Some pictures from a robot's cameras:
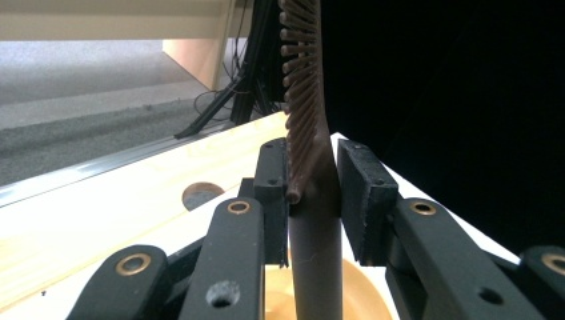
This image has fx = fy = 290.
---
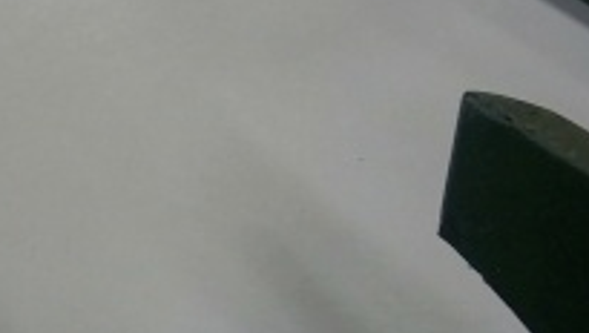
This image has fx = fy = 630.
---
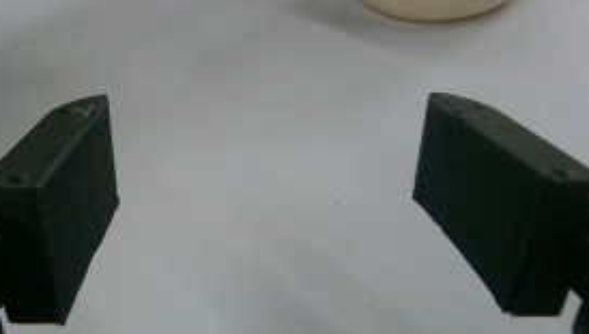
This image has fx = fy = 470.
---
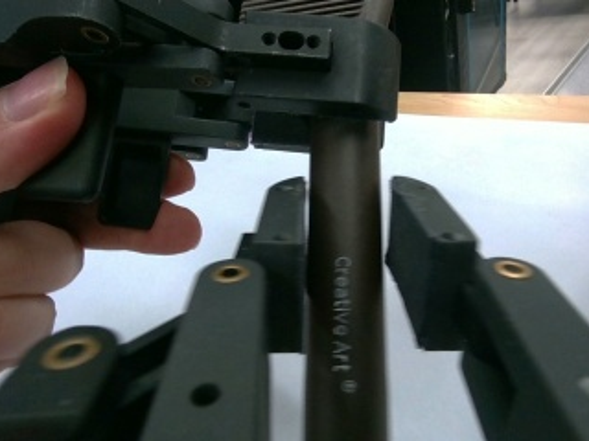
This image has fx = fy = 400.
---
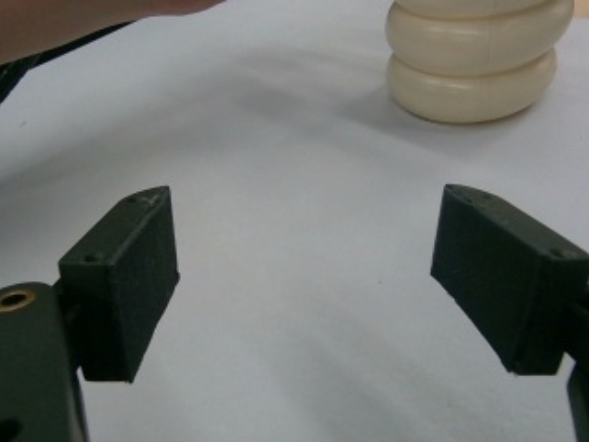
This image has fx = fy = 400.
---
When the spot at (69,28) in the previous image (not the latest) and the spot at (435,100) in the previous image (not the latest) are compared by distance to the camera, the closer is the spot at (69,28) in the previous image (not the latest).
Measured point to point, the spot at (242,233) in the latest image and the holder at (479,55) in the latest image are 16.2 centimeters apart.
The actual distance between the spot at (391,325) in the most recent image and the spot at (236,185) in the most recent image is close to 13.2 centimeters.
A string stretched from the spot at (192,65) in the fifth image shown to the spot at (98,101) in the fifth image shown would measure 9.9 centimeters.
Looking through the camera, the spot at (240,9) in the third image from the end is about 29.6 centimeters away.
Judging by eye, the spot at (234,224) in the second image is 17.5 centimeters from the camera.
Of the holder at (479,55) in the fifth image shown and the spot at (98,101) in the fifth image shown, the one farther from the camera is the spot at (98,101) in the fifth image shown.
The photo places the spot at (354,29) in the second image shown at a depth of 21.0 centimeters.
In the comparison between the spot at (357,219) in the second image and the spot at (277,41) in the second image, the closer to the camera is the spot at (357,219) in the second image.
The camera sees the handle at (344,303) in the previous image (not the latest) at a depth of 8.2 centimeters.
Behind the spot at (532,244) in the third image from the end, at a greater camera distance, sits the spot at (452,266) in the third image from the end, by 8.8 centimeters.
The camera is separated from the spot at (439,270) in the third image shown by 16.8 centimeters.
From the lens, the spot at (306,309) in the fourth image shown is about 8.4 centimeters away.
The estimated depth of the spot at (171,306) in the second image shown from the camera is 16.3 centimeters.
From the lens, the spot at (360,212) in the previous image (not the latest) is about 9.0 centimeters away.
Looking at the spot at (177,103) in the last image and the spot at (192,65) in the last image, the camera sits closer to the spot at (177,103) in the last image.
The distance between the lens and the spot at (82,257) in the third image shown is 8.3 centimeters.
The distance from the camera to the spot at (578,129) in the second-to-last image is 29.9 centimeters.
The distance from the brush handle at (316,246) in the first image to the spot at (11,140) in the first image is 144.4 centimeters.
